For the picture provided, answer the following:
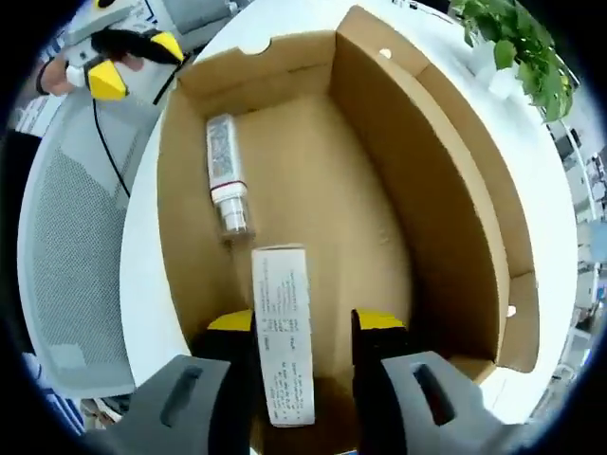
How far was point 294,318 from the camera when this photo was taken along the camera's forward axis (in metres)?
0.087

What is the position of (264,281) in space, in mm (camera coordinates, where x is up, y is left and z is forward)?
(-27, 19, 92)

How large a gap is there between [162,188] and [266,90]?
0.492 ft

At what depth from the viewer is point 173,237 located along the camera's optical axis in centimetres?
8.4

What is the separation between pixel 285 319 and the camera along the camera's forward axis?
8.6 cm

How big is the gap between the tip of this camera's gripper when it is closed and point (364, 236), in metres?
0.068

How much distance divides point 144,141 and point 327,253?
0.286m

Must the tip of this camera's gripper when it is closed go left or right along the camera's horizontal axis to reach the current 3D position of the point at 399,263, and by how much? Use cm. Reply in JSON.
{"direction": "right", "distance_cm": 7.0}

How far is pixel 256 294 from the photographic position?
91mm

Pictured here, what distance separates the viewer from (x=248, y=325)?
0.086m

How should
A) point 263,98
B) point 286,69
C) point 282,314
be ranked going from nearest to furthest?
point 282,314, point 286,69, point 263,98

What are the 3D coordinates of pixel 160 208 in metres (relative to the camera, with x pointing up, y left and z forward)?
(0.008, 0.069, 0.079)

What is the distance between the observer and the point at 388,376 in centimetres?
4.8

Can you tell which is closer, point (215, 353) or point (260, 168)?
point (215, 353)

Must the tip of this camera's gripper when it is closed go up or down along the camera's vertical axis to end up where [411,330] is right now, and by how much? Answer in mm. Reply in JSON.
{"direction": "down", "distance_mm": 38}

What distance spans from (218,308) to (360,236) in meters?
0.119

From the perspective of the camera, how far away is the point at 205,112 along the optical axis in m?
0.162

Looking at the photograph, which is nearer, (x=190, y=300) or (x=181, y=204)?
(x=190, y=300)

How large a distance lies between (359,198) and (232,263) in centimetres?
12.0

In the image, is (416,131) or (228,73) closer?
(416,131)

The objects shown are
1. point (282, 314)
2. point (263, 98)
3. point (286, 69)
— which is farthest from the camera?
point (263, 98)

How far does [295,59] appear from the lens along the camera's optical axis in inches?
5.45

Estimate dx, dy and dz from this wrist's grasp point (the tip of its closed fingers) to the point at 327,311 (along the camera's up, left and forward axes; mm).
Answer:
(-13, -7, 20)

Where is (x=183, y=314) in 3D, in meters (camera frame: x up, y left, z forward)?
(-0.040, 0.054, 0.071)

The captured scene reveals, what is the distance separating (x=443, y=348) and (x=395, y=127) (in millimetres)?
172

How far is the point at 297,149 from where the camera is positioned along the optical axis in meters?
0.178

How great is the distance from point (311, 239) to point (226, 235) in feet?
0.223
